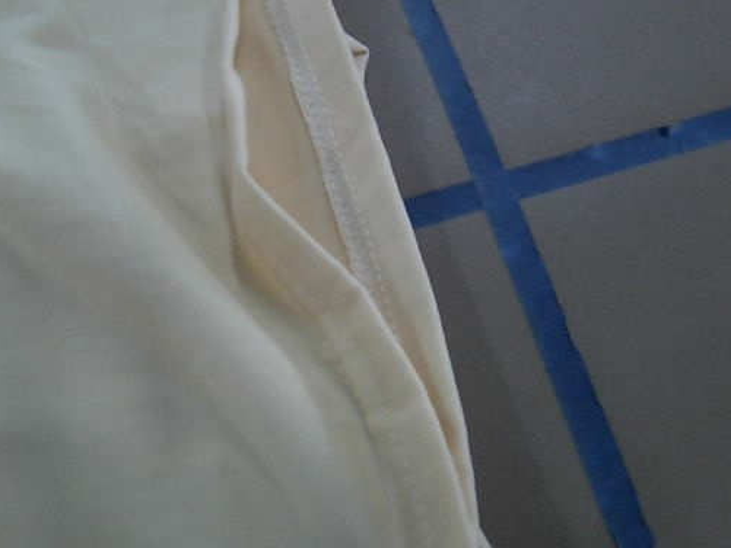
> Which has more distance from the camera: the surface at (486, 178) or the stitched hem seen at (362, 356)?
the surface at (486, 178)
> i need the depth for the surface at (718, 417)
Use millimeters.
166 millimeters
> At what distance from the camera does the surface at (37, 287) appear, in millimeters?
177 millimeters
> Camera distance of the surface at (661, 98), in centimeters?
19.9 centimeters
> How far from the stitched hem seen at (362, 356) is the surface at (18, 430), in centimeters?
8.8 centimeters
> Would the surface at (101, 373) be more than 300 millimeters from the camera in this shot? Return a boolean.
false
